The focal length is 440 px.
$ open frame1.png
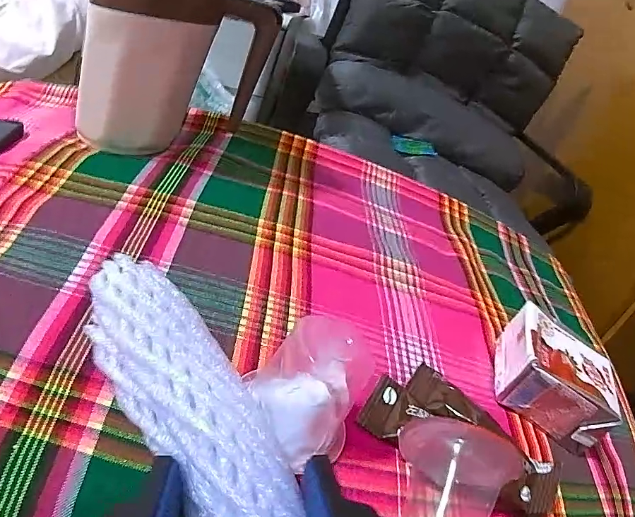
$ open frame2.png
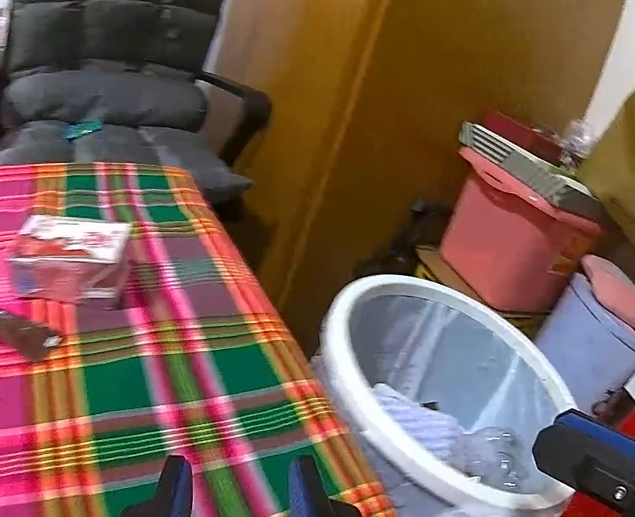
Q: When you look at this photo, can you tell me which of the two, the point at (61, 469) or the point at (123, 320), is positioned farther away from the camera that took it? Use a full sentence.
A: In this photo, of the point at (61, 469) and the point at (123, 320), the more distant one is the point at (123, 320).
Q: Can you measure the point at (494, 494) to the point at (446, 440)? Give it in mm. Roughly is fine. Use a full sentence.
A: The direct distance between the point at (494, 494) and the point at (446, 440) works out to 65 mm.
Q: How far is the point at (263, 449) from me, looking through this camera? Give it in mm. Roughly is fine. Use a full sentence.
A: The point at (263, 449) appears at a camera distance of 193 mm.
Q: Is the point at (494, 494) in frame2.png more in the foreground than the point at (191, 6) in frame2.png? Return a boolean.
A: True
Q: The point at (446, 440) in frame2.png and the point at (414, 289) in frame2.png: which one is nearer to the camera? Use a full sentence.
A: Comparing how far the point at (446, 440) in frame2.png and the point at (414, 289) in frame2.png are from the camera, the nearer is the point at (446, 440) in frame2.png.
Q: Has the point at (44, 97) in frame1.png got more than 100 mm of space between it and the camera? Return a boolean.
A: True
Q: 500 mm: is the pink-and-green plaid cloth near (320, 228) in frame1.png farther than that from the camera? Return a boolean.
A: False
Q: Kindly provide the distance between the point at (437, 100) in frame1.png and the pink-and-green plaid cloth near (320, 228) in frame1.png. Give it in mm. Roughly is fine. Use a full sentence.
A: The 3D distance between the point at (437, 100) in frame1.png and the pink-and-green plaid cloth near (320, 228) in frame1.png comes to 574 mm.
